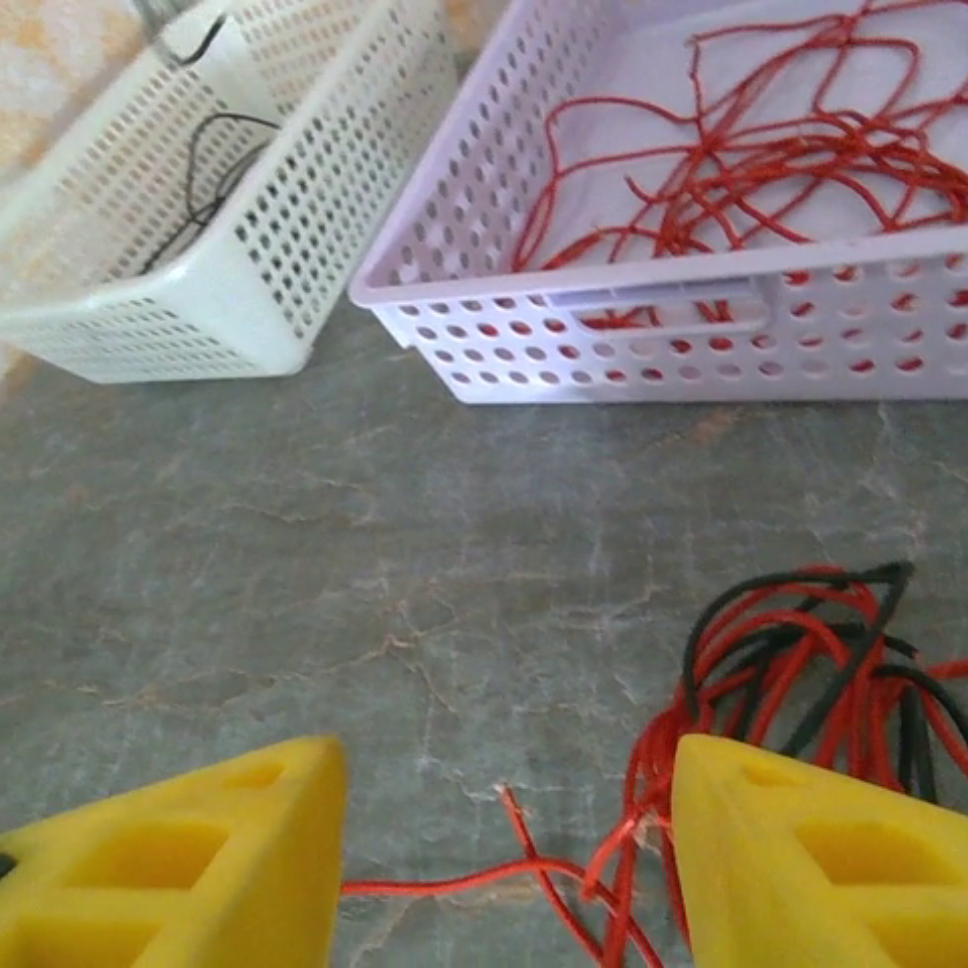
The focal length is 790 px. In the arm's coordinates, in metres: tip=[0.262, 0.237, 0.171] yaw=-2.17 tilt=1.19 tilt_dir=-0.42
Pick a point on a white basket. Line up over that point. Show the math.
White basket: pixel (936, 313)
Spot straight below the gripper: (764, 963)
Offset right in the picture ≈ 0.094 m
Offset up in the picture ≈ 0.154 m
Picture right, in the arm's axes = (cos(yaw), sin(yaw)) = (cos(-2.17), sin(-2.17)) = (-0.564, -0.826)
Picture up, in the arm's axes = (-sin(yaw), cos(yaw)) = (0.826, -0.564)
Move = offset right × picture right + offset up × picture up = 0.094 × (-0.564, -0.826) + 0.154 × (0.826, -0.564) = (0.074, -0.164) m
Target = tip + move = (0.262, 0.237) + (0.074, -0.164) = (0.336, 0.073) m
Distance to move = √(0.074² + (-0.164)²) = 0.180 m
Lined up already (within 0.02 m)? 0.180 ≥ 0.02, so no
